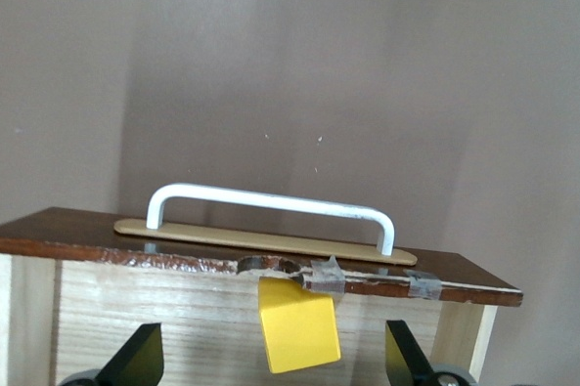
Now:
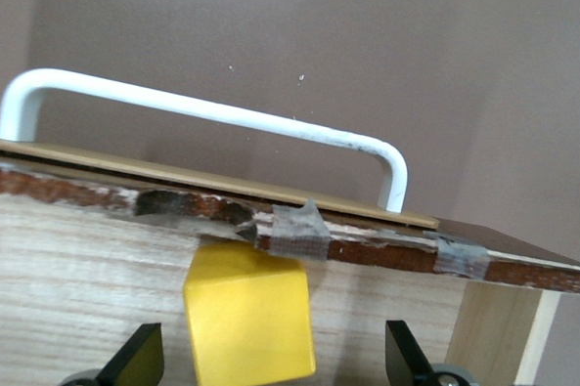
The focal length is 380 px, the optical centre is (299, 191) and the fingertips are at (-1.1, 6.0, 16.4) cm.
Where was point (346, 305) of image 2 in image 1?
[360, 313]
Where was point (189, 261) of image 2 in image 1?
[254, 289]
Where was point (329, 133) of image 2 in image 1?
[342, 209]
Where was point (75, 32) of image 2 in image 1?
[153, 120]
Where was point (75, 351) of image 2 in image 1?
[183, 350]
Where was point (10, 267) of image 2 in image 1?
[142, 298]
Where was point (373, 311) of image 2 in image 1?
[378, 316]
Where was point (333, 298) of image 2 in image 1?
[350, 309]
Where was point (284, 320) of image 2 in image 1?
[320, 328]
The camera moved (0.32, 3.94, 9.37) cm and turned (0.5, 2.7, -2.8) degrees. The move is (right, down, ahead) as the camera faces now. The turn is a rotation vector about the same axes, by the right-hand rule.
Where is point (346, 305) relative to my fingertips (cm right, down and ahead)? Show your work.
Same point in image 1: (360, 313)
Lens distortion: small, but there's too little parallax to triangulate reliably
Estimated depth ≈ 20.0 cm
Right of the camera = (x − centre x) × depth / focal length = (346 − 299) × 20.0 / 380 = 2.5 cm
Down from the camera = (y − centre y) × depth / focal length = (305 − 191) × 20.0 / 380 = 6.0 cm
From the fingertips = (right, down, depth) − fingertips = (2.5, 6.0, 20.0) − (-1.1, 6.0, 16.4) = (3.6, 0.0, 3.6) cm
Between the fingers? no
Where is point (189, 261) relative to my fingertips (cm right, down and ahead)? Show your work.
Same point in image 1: (254, 289)
Lens distortion: small
Without the rotation = (254, 289) rotated by (-0.5, -2.7, 2.8) degrees = (231, 290)
Shift in x = 231 − 189 = 42 px
Pixels from centre = 231 − 299 = -68 px
Depth = (focal length × move right − pixels from centre × move ahead) / shift = (380 × 0.32 − (-68) × 9.37) / 42 = (121.6 − (-637.16)) / 42 = 758.76 / 42 = 18.1 cm
Right of the camera = (x − centre x) × depth / focal length = (189 − 299) × 18.1 / 380 = -5.2 cm
Down from the camera = (y − centre y) × depth / focal length = (261 − 191) × 18.1 / 380 = 3.3 cm
From the fingertips = (right, down, depth) − fingertips = (-5.2, 3.3, 18.1) − (-1.1, 6.0, 16.4) = (-4.1, -2.7, 1.7) cm
Between the fingers? no
